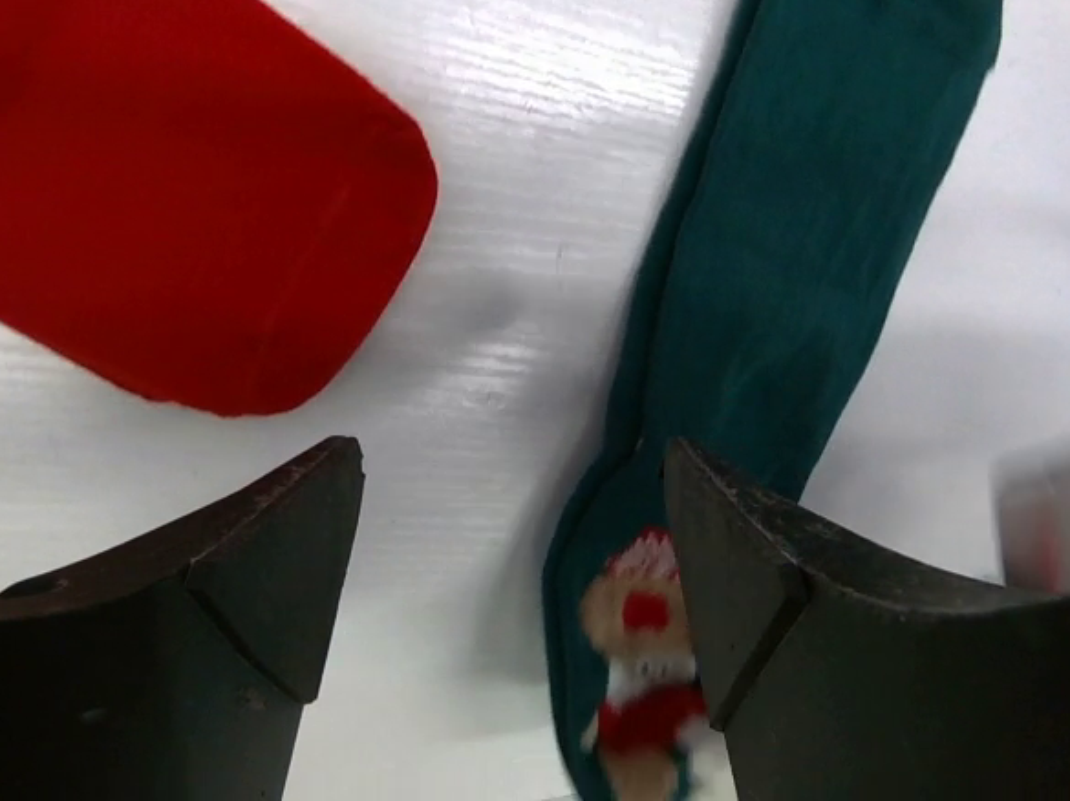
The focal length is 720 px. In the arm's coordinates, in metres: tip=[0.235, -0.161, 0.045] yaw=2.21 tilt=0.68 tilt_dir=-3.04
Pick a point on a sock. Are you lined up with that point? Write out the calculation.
Sock: pixel (860, 50)
Spot straight below the gripper: (458, 391)
Gap right in the picture ~ 0.114 m
Gap up in the picture ~ 0.083 m
Picture right, in the arm's axes = (cos(yaw), sin(yaw)) = (cos(2.21), sin(2.21)) = (-0.597, 0.803)
Picture up, in the arm's axes = (-sin(yaw), cos(yaw)) = (-0.803, -0.597)
Move = gap right * picture right + gap up * picture up = 0.114 * (-0.597, 0.803) + 0.083 * (-0.803, -0.597) = (-0.135, 0.042) m
Target = tip + move = (0.235, -0.161) + (-0.135, 0.042) = (0.100, -0.119) m
Length of the move = sqrt((-0.135)**2 + 0.042**2) = 0.141 m
Lined up (within 0.02 m)? 0.141 >= 0.02, so no
